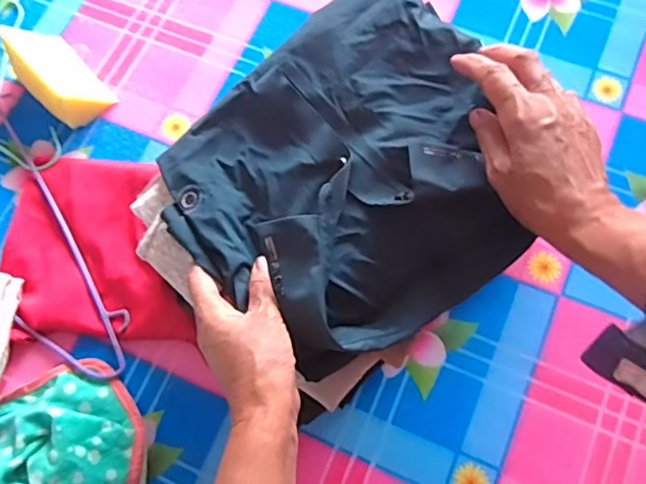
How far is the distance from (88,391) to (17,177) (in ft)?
0.93

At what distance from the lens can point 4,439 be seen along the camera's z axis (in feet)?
2.05

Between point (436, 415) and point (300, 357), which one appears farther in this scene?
point (436, 415)

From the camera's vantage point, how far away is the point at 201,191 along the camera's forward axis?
479 mm

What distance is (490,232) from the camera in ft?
1.52

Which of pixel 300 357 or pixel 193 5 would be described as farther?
pixel 193 5

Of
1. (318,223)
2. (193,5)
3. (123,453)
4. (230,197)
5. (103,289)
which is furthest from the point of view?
(193,5)

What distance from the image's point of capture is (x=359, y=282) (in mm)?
449

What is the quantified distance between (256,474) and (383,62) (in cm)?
31.9

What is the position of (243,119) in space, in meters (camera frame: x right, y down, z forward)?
(-0.065, -0.101, 0.489)

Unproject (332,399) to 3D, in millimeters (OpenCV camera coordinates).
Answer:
(8, 128, 486)

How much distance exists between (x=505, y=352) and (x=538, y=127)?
32.9 cm

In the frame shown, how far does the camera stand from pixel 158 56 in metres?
0.79

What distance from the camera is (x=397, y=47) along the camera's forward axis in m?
0.48

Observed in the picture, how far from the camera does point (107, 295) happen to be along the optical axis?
0.68 m

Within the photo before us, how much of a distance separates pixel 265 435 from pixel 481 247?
0.710ft

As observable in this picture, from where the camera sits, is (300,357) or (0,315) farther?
(0,315)

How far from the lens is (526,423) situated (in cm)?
62.2

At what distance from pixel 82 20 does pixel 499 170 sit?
2.157ft

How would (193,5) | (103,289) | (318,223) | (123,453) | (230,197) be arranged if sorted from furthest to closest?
(193,5)
(103,289)
(123,453)
(230,197)
(318,223)

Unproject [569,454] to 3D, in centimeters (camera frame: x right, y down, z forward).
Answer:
(25.2, 21.8, 61.3)

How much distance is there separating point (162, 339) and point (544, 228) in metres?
0.44

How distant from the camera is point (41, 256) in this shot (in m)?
0.69
